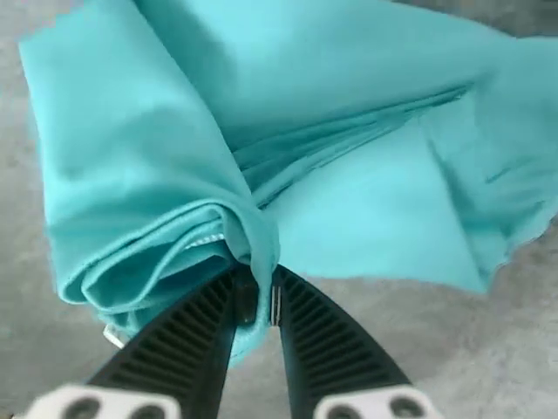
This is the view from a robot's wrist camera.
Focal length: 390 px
[request] distance from the teal shirt near (288, 148) to the spot at pixel (420, 40) (meters)? Return JSON.
[reply] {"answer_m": 0.065}
[request] Estimate how far from the lens the teal shirt near (288, 148) is. Report lengths in meters. Return JSON.
[reply] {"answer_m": 0.167}
[request] Seen from the camera, which is farther off, the spot at pixel (471, 374) or the spot at pixel (466, 173)? Return JSON.
[reply] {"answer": "spot at pixel (471, 374)"}
